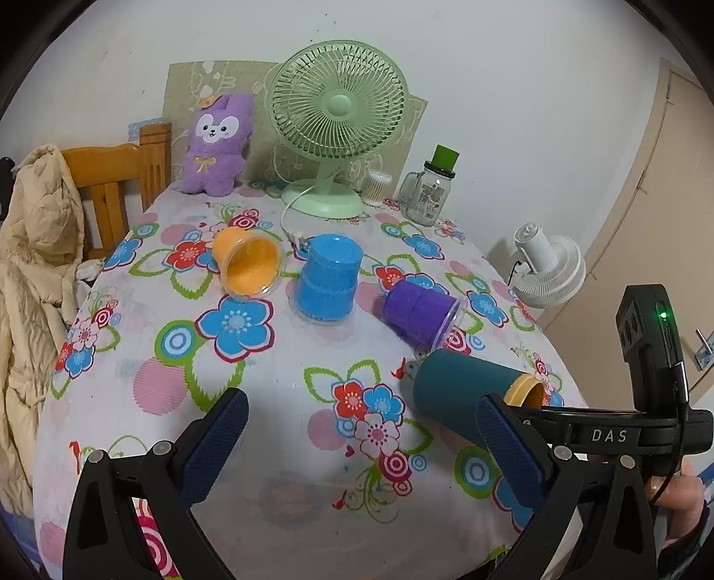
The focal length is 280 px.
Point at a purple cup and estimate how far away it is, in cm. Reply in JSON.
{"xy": [425, 312], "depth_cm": 27.7}
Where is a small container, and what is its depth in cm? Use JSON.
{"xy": [249, 258], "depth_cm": 32.0}
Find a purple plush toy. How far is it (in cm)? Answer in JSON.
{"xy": [222, 127], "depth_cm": 38.6}
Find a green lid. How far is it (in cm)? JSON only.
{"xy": [445, 158], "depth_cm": 49.7}
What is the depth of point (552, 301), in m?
0.702
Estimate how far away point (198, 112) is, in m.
0.371
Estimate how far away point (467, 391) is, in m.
0.195
